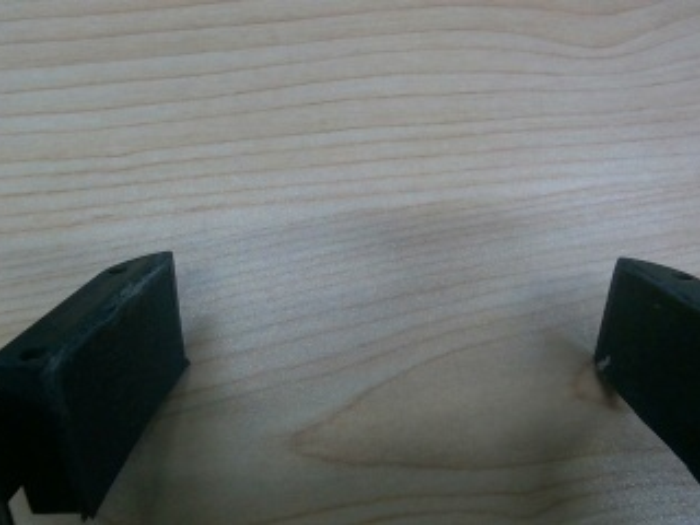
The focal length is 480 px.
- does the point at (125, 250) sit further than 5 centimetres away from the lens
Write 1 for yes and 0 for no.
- 1
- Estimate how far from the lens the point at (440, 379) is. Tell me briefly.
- The scene depth at the point at (440, 379) is 10.0 centimetres.
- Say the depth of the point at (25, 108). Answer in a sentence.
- Relative to the camera, the point at (25, 108) sits at a depth of 13.0 centimetres.
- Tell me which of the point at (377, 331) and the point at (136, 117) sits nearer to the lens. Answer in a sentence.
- Of the point at (377, 331) and the point at (136, 117), the shallower in depth is the point at (377, 331).
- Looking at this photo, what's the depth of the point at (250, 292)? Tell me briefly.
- The point at (250, 292) sits 10.8 centimetres from the camera.
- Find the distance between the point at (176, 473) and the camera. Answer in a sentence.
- In camera coordinates, the point at (176, 473) has a depth of 9.2 centimetres.
